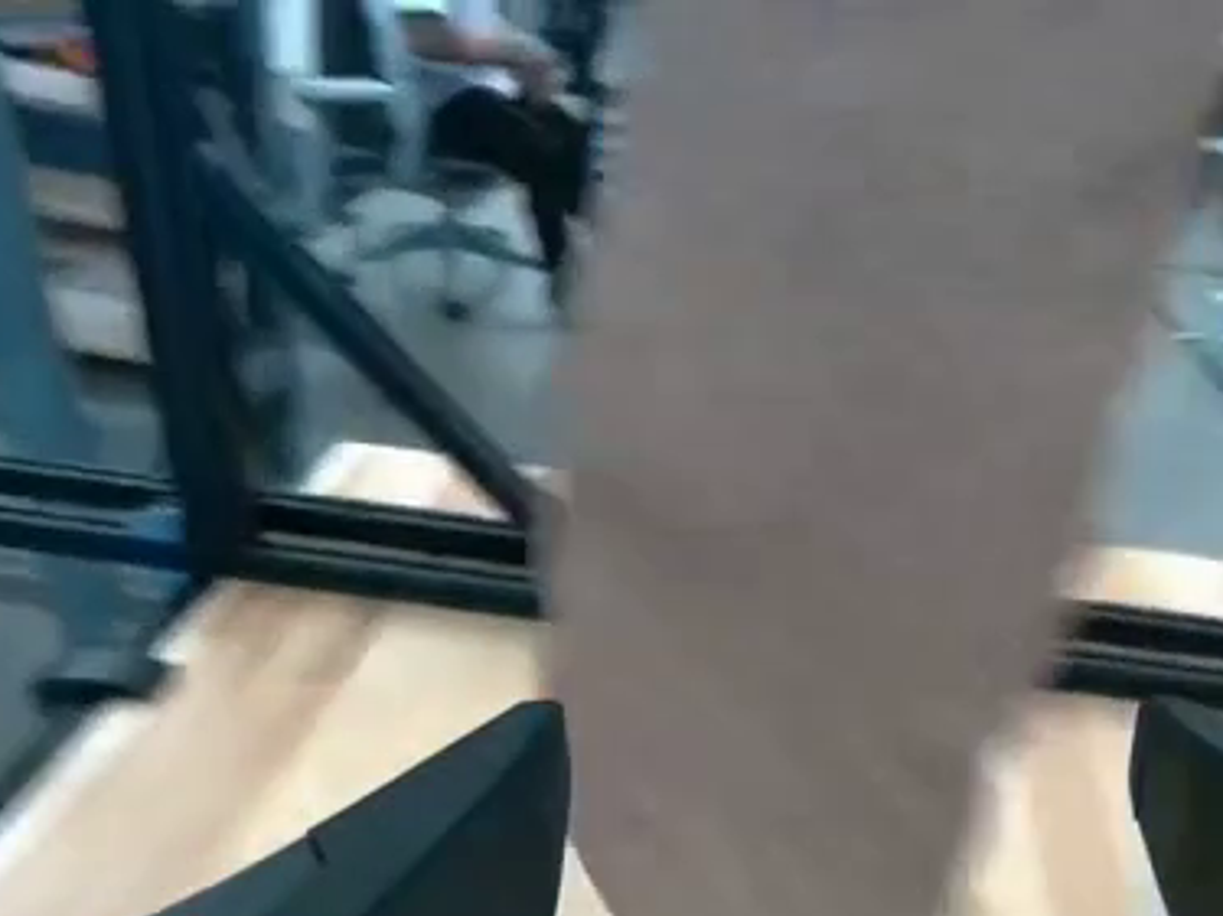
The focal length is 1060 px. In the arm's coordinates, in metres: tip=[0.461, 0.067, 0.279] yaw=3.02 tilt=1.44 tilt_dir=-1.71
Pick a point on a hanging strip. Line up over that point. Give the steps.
Hanging strip: pixel (826, 490)
Spot straight below the gripper: below the picture
Error right in the picture ~ -0.006 m
Error up in the picture ~ 0.014 m
Picture right, in the arm's axes = (cos(yaw), sin(yaw)) = (cos(3.02), sin(3.02)) = (-0.993, 0.121)
Picture up, in the arm's axes = (-sin(yaw), cos(yaw)) = (-0.121, -0.993)
Move = error right * picture right + error up * picture up = -0.006 * (-0.993, 0.121) + 0.014 * (-0.121, -0.993) = (0.004, -0.015) m
New position = tip + move = (0.461, 0.067) + (0.004, -0.015) = (0.465, 0.052) m
Length of the move = sqrt(0.004**2 + (-0.015)**2) = 0.016 m
Lined up before moving (within 0.02 m)? 0.016 < 0.02, so yes
